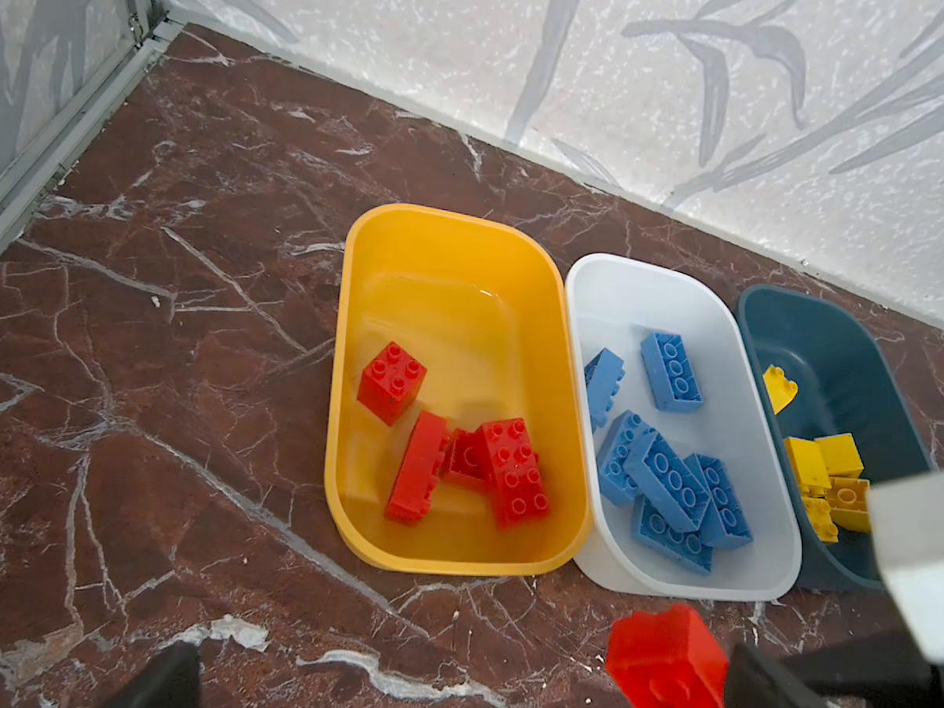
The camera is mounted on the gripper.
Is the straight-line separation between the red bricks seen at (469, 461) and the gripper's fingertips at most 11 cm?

no

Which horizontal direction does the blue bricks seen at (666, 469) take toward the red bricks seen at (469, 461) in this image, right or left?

left

